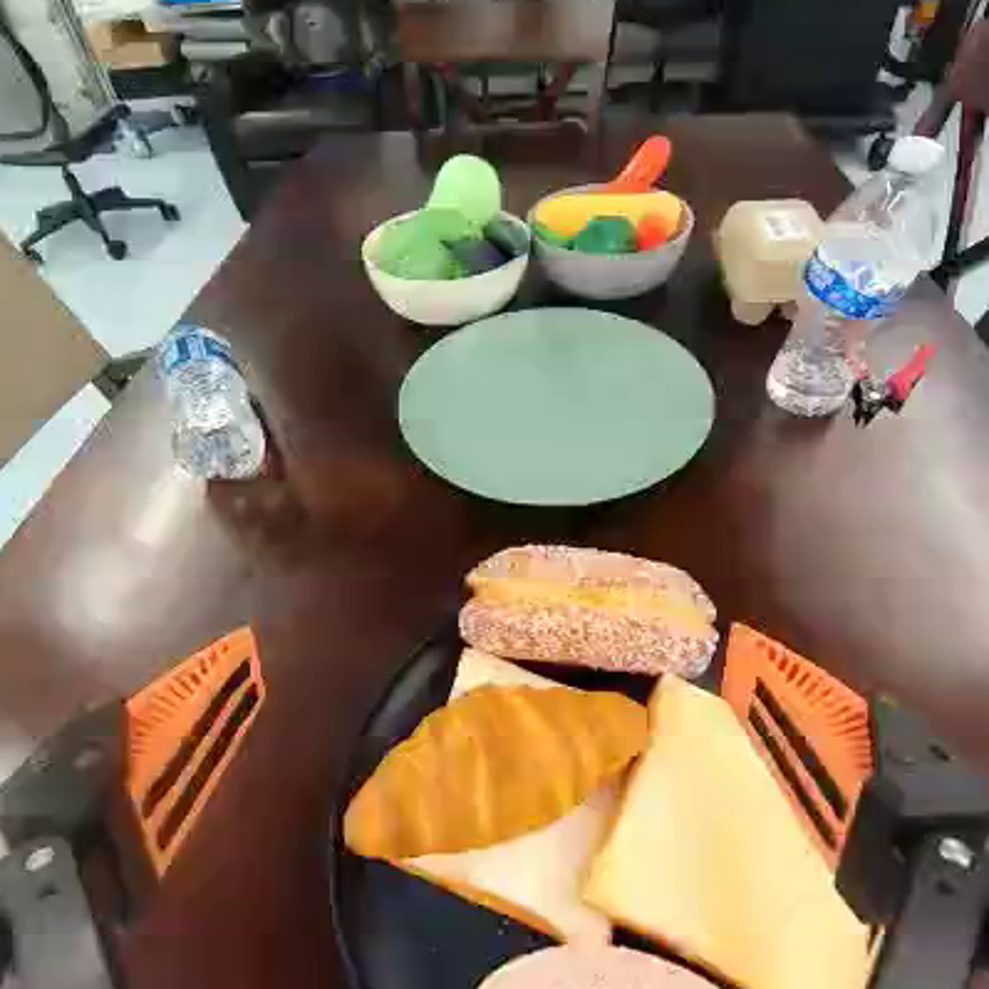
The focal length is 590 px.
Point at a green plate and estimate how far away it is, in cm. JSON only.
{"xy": [556, 407], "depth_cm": 48.6}
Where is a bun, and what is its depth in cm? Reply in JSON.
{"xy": [591, 610], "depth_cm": 29.2}
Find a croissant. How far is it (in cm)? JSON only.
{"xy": [499, 772], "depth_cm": 24.4}
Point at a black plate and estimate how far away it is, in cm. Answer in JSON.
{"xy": [422, 972], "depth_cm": 24.3}
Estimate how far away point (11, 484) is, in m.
1.481
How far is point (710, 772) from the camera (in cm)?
26.1
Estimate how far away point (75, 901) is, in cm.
9.6
